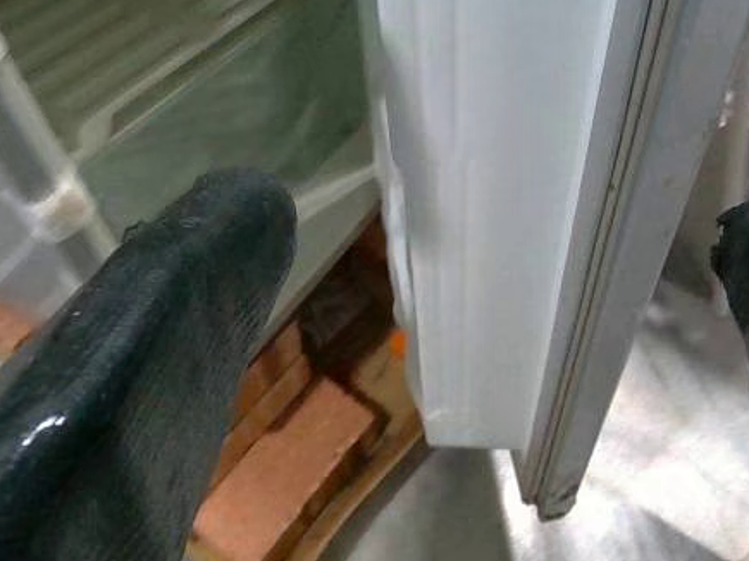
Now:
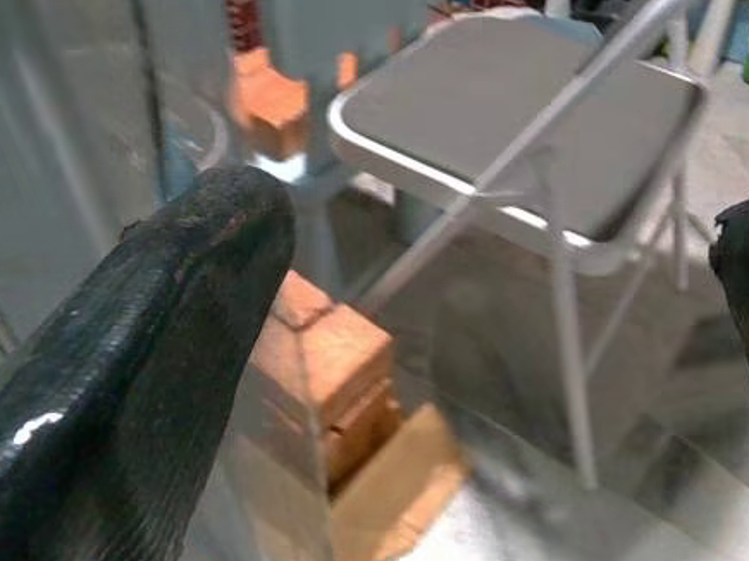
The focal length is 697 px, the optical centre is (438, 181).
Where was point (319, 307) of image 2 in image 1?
hidden
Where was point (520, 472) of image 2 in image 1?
[658, 302]
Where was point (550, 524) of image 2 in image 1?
[690, 342]
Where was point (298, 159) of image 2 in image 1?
hidden
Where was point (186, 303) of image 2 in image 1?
on the gripper
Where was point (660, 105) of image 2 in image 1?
out of view
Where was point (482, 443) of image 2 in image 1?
hidden
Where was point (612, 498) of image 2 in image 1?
hidden
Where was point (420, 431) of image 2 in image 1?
hidden
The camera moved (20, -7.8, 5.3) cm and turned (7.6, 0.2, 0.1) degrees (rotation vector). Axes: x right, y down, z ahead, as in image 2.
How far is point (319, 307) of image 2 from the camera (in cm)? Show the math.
In image 1: hidden, so can't triangulate
Depth by eye ≈ 85.1 cm
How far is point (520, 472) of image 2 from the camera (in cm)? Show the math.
In image 1: (658, 302)
Lens distortion: small
Corrected for the turn = (658, 302) rotated by (-7.6, -0.2, -0.1) degrees = (663, 399)
Disparity in x = 663 − 520 = 143 px
Pixels from centre = 663 − 438 = 225 px
Depth = (focal length × move right − pixels from centre × move ahead) / disparity = (697 × 20 − 225 × 5.3) / 143 = (13940 − 1192.5) / 143 = 12747.5 / 143 = 89.1 cm
